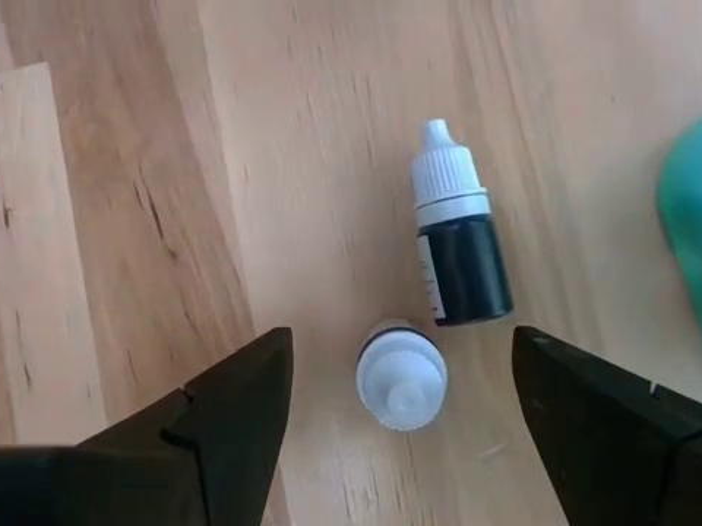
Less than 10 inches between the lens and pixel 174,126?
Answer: yes
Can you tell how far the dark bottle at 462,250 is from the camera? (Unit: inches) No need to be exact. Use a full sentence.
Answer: From the look of it, the dark bottle at 462,250 is 4 inches from the camera.
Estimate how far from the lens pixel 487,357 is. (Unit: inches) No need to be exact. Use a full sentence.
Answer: The depth of pixel 487,357 is 5 inches.
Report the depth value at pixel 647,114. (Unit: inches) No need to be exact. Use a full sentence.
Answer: From the look of it, pixel 647,114 is 5 inches from the camera.
